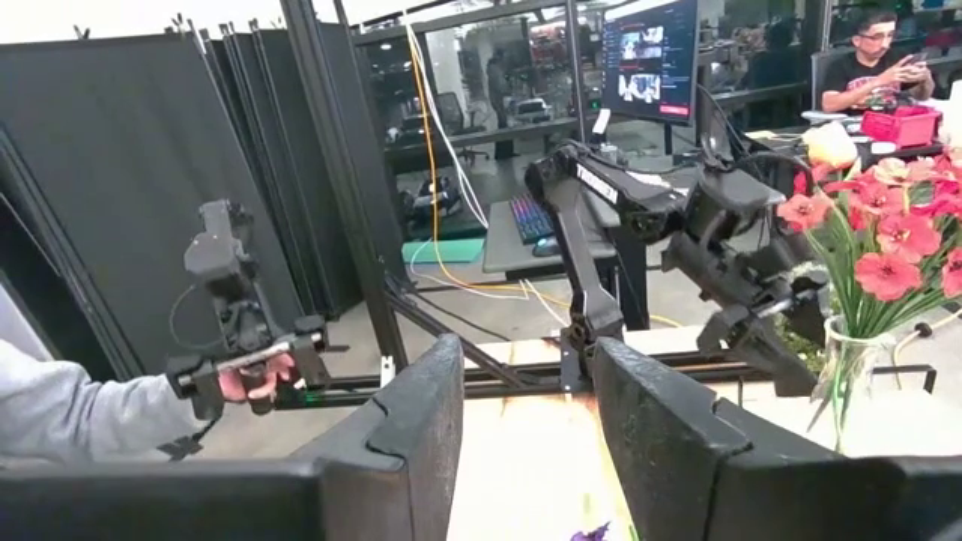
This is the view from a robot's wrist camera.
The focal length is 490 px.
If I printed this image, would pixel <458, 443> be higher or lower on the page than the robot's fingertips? lower
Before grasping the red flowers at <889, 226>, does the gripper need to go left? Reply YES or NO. NO
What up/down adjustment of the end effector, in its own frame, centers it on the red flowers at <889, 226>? down: 0.040 m
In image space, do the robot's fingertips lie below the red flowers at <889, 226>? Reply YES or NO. YES
